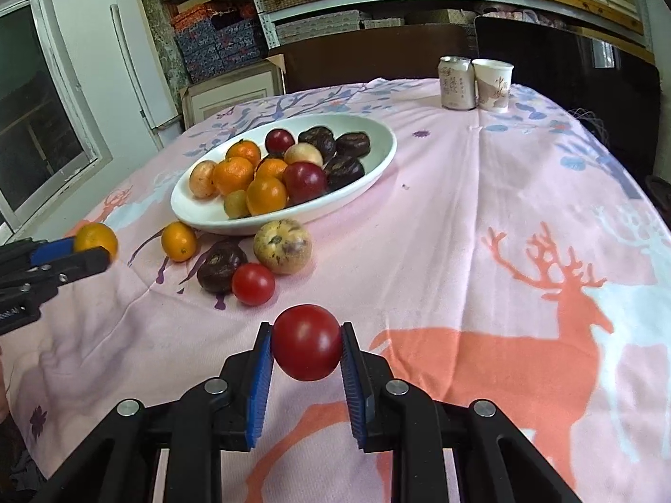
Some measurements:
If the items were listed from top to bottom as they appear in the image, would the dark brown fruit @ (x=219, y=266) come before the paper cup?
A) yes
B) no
B

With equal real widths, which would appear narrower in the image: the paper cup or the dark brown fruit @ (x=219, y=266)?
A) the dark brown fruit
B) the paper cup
B

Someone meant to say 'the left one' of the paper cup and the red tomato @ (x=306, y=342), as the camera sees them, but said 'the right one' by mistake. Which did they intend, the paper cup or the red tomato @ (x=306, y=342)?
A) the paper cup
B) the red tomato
B

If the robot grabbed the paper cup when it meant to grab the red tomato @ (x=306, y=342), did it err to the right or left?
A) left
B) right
B

